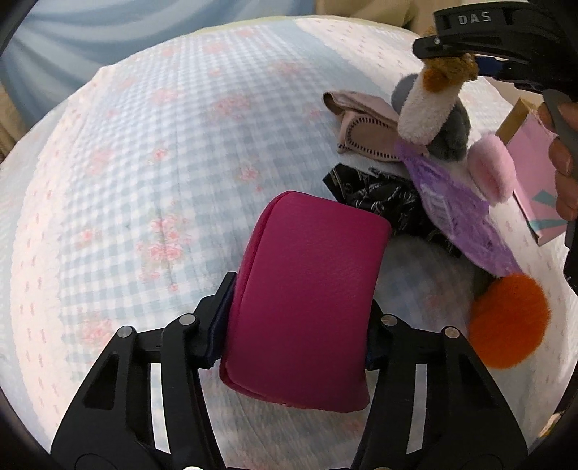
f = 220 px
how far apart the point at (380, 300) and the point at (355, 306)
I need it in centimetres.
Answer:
The 3D distance between the point at (380, 300) and the point at (355, 306) comes to 6.5 cm.
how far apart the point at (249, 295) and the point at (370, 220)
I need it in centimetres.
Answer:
The 3D distance between the point at (249, 295) and the point at (370, 220) comes to 6.3 cm.
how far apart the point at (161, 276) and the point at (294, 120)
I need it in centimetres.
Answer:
The 3D distance between the point at (161, 276) and the point at (294, 120) comes to 18.2 cm.
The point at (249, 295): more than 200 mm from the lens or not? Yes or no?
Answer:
no
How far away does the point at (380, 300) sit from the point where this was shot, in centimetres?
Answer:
The z-distance from the camera to the point at (380, 300) is 13.4 cm.
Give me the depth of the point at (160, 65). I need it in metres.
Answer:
The z-distance from the camera to the point at (160, 65) is 0.268 m.
